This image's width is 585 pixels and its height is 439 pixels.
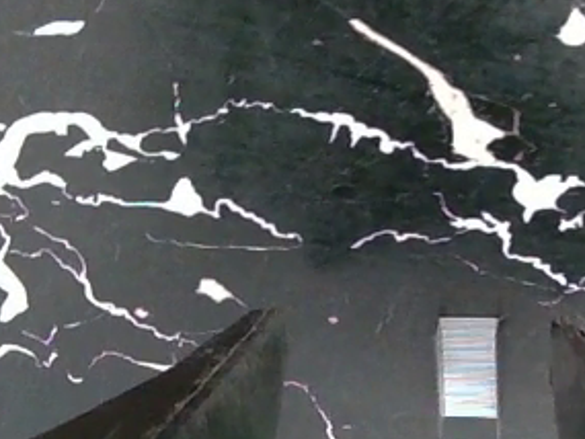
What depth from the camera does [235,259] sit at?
0.557ft

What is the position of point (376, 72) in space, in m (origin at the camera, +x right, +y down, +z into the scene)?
(0.015, -0.027, 0.145)

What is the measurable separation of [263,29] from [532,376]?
0.088 m

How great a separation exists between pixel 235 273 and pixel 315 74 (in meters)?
0.047

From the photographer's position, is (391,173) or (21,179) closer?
(391,173)

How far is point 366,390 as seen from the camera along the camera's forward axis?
0.573 feet

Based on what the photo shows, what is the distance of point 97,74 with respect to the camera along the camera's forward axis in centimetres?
16.1

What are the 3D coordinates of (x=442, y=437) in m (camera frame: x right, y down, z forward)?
(0.033, 0.049, 0.175)

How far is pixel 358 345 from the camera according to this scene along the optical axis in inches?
6.71

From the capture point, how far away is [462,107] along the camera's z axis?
143 millimetres

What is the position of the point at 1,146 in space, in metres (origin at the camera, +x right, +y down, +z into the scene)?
(-0.058, -0.015, 0.173)

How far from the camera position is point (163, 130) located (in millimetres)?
162

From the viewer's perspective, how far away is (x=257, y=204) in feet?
0.535

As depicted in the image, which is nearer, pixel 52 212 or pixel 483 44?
pixel 483 44

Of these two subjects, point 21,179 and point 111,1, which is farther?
point 21,179

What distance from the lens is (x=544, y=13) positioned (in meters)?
0.133

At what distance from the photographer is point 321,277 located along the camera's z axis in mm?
166

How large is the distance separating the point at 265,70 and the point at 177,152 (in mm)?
26

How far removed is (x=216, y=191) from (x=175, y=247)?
1.6 cm

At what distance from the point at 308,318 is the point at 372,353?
15 mm

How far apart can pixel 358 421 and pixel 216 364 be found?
7.3 cm
